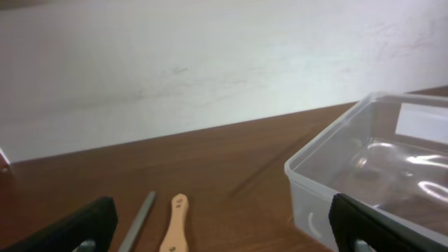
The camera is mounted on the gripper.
Along the camera's viewing axis, the scraper handle located at column 173, row 225 is 32.3 cm out.
With the gripper as reference, the scraper handle located at column 173, row 225 sits to the left.
